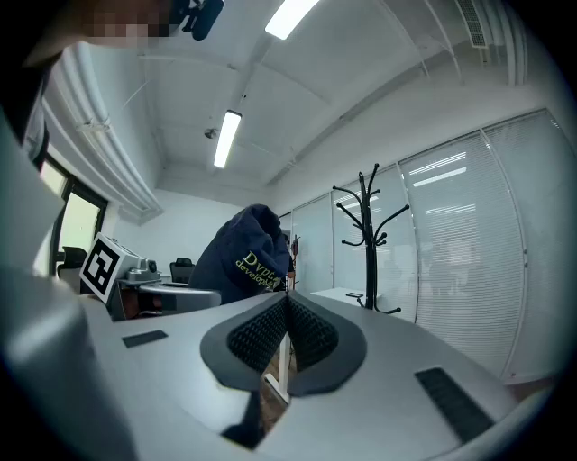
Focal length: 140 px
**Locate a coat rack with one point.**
(370, 239)

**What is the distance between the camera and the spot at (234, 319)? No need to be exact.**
6 cm

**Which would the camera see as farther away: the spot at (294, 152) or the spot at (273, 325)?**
the spot at (294, 152)

